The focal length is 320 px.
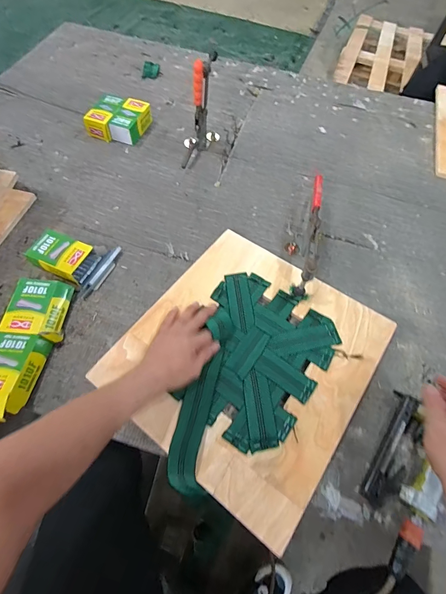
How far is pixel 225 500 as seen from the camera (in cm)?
47.3

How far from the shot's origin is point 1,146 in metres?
0.82

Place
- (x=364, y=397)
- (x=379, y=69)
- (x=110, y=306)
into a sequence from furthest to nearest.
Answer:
(x=379, y=69) → (x=110, y=306) → (x=364, y=397)

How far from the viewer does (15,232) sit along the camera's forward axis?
697mm

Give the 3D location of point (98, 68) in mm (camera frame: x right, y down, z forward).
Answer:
(-394, -726, 1014)

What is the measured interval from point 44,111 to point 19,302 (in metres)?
0.62

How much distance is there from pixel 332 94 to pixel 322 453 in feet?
3.45

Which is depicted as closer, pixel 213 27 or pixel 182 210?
pixel 182 210

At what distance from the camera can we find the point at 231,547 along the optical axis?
2.939 ft

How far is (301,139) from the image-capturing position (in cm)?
90.4

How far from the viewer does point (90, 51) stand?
1063 mm

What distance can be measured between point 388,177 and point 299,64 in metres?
1.71

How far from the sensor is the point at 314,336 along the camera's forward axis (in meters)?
0.60

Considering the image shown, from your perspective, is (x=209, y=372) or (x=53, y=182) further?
(x=53, y=182)

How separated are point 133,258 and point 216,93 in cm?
64.7

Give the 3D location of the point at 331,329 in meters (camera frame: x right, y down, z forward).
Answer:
(0.209, 0.062, 0.608)

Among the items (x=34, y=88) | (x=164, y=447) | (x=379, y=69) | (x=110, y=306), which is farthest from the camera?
(x=379, y=69)

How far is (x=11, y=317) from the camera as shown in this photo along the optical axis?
58.1cm

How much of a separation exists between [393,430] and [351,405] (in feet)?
0.24

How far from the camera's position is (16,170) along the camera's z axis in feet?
2.58

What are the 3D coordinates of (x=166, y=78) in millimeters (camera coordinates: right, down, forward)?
(-181, -696, 1014)

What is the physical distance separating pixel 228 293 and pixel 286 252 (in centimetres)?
17.7

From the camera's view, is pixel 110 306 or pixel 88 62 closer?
pixel 110 306
